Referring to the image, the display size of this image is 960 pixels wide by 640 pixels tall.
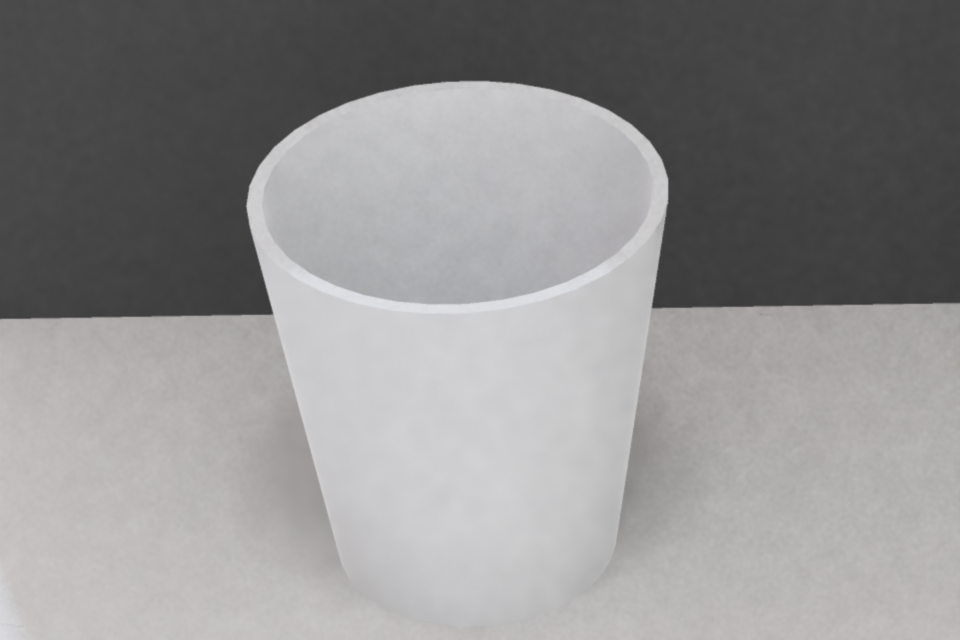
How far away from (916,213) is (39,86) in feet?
0.644

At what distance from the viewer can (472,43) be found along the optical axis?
874mm

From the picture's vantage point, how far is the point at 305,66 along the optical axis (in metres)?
0.879

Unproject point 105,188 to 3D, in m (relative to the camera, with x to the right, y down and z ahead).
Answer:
(-0.084, -0.029, 0.899)

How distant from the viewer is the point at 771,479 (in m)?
0.859

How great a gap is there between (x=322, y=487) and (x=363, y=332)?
64 millimetres

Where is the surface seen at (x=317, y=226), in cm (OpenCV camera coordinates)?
(-3.3, -1.9, 82.5)

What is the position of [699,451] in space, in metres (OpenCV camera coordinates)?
(0.047, 0.028, 0.868)

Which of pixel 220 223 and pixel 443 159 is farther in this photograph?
pixel 220 223

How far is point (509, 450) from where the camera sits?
0.790 m

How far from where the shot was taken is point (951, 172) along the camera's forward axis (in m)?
0.889

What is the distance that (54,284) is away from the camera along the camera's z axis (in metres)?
0.915

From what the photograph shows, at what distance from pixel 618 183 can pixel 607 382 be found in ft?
0.154

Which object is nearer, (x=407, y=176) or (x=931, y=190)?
(x=407, y=176)

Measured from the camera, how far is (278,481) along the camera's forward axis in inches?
34.11

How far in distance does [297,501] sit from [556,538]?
7.3 cm

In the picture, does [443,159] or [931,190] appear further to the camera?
[931,190]

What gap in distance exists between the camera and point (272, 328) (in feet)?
2.997

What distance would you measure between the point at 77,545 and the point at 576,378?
0.129 m

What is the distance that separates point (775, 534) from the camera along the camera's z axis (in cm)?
84.4

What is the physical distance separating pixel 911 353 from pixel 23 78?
0.675ft
